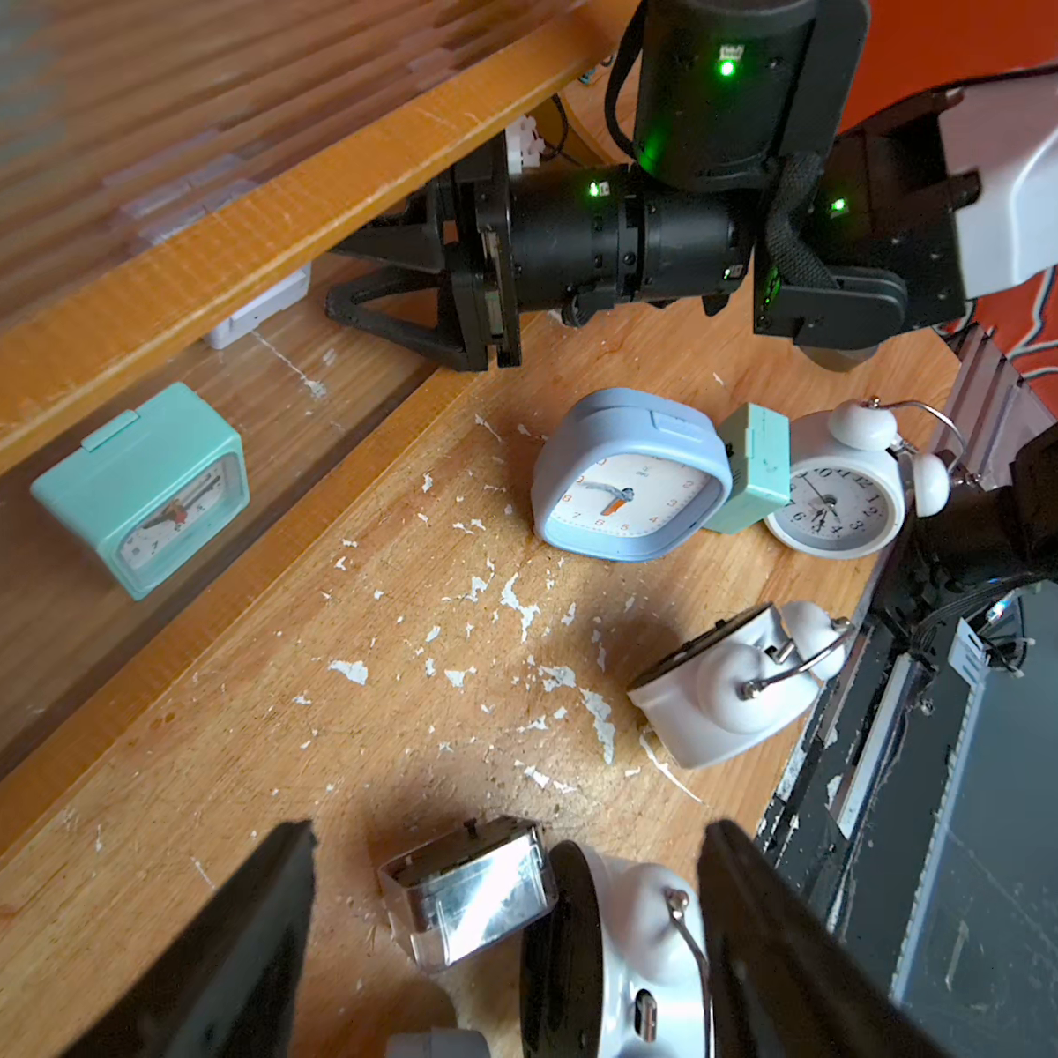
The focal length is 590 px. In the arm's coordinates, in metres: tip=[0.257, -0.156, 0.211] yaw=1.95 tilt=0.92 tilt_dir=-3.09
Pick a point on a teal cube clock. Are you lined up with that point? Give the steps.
Teal cube clock: at (151, 487)
Where the gripper would land, going straight down: (330, 796)
Offset right in the picture: about -0.079 m
Offset up in the picture: about 0.093 m
Picture right, in the arm's axes = (cos(yaw), sin(yaw)) = (cos(1.95), sin(1.95)) = (-0.370, 0.929)
Picture up, in the arm's axes = (-sin(yaw), cos(yaw)) = (-0.929, -0.370)
Move = offset right * picture right + offset up * picture up = -0.079 * (-0.370, 0.929) + 0.093 * (-0.929, -0.370) = (-0.057, -0.108) m
New position = tip + move = (0.257, -0.156) + (-0.057, -0.108) = (0.200, -0.264) m
Distance to move = sqrt((-0.057)^2 + (-0.108)^2) = 0.122 m
Lined up (within 0.02 m)? 0.122 >= 0.02, so no
